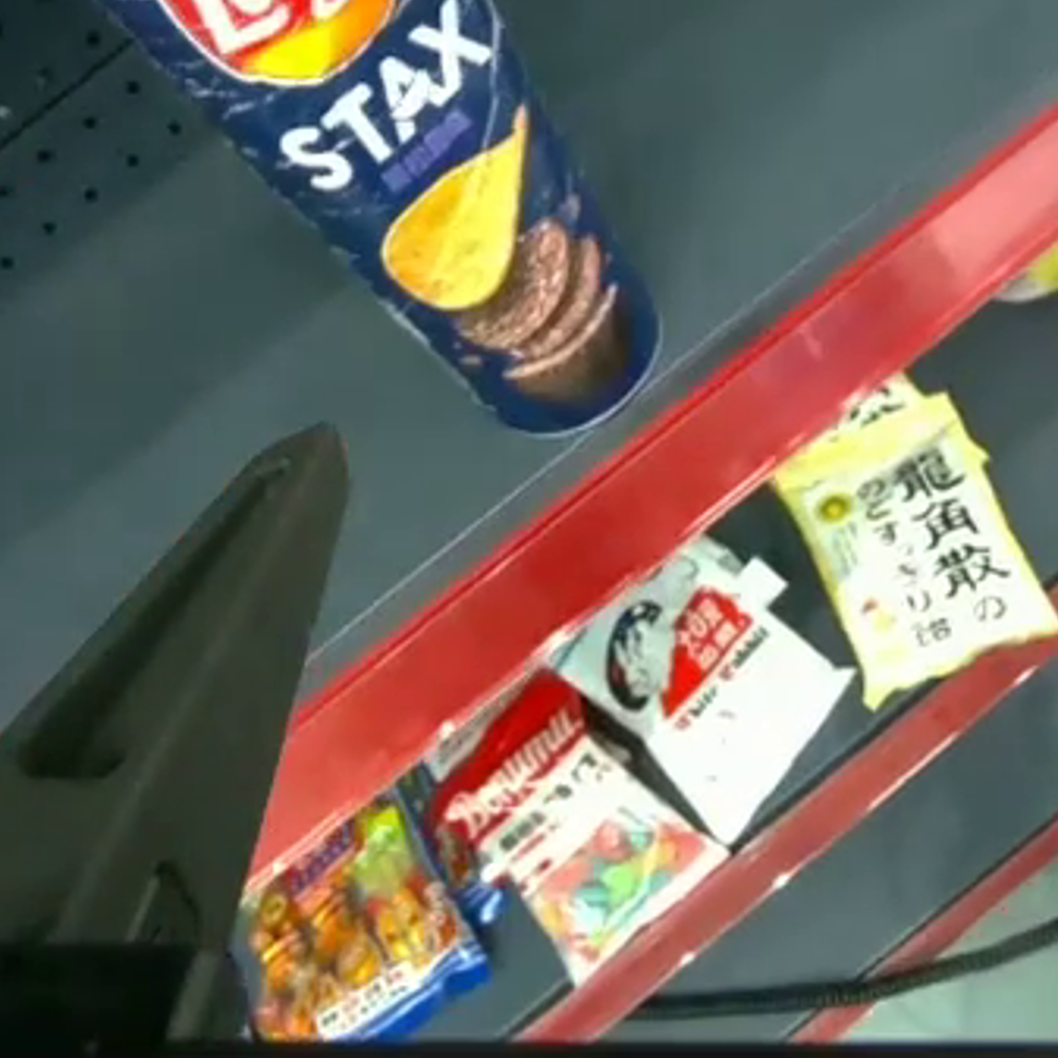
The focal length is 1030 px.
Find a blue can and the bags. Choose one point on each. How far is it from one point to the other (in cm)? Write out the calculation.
Blue can: pixel (409, 161), depth ≈ 22.0 cm
Bags: pixel (930, 541), depth ≈ 67.4 cm
Difference in the image plane ≈ 24.3 cm
Depth difference = 67.4 - 22.0 = 45.4 cm
Distance = √(difference in the image plane² + depth difference²) = √(24.3² + 45.4²) = 51.5 cm
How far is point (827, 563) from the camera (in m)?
0.694
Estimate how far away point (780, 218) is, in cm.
32.2
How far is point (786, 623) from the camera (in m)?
0.701
